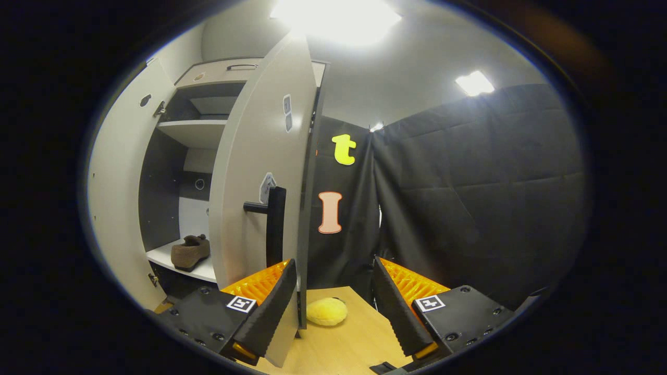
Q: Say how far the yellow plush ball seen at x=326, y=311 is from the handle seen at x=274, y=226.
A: Around 0.596 m
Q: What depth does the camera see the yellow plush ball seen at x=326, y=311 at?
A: Around 0.488 m
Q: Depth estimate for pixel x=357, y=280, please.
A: Around 1.000 m
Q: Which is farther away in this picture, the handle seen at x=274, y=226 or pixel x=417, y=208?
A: Pixel x=417, y=208
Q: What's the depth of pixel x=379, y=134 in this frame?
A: Around 1.170 m
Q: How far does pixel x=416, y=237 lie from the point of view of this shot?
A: Around 0.808 m
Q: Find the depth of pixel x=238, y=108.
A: Around 0.122 m
